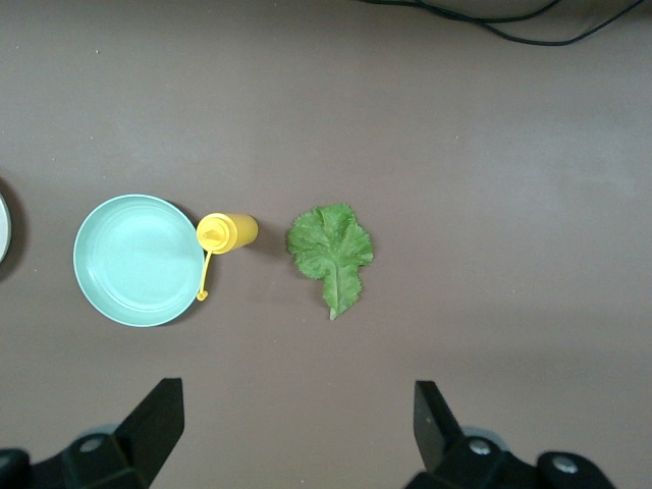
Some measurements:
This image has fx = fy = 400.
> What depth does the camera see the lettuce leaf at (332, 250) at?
approx. 58.2 centimeters
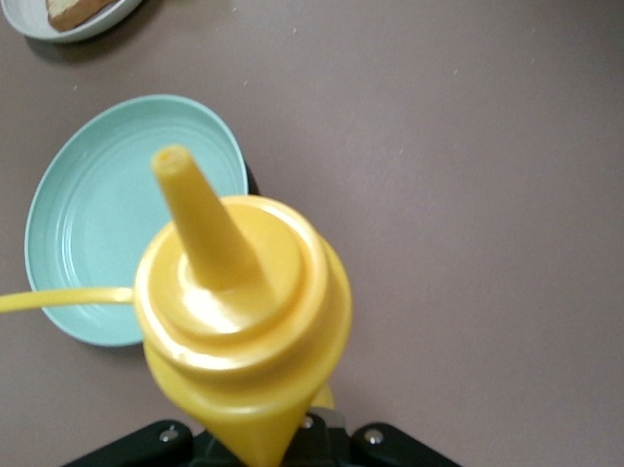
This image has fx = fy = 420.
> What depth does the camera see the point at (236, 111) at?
approx. 35.1 centimeters
